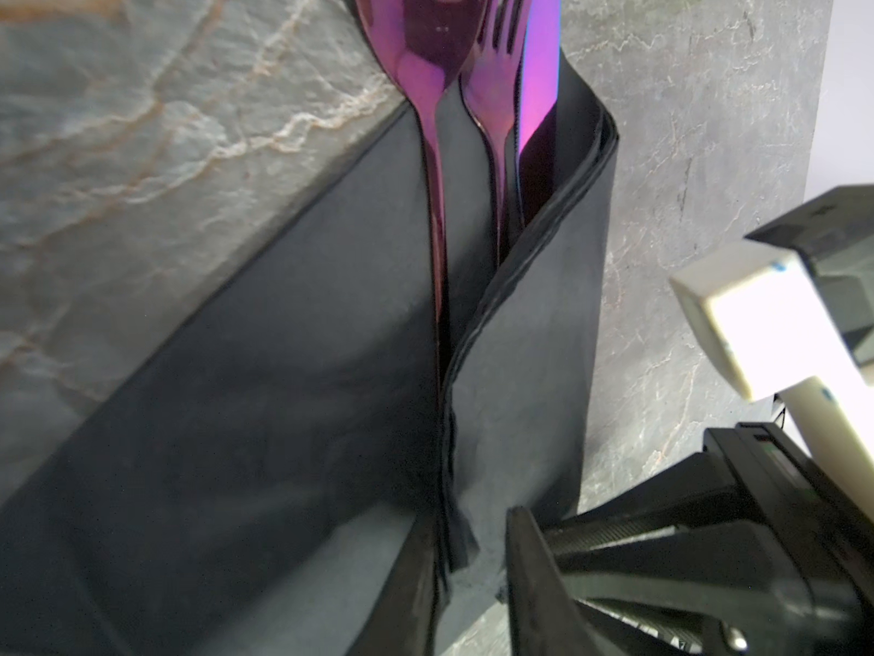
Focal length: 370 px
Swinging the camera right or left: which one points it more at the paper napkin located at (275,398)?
left
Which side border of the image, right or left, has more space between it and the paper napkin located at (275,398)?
right
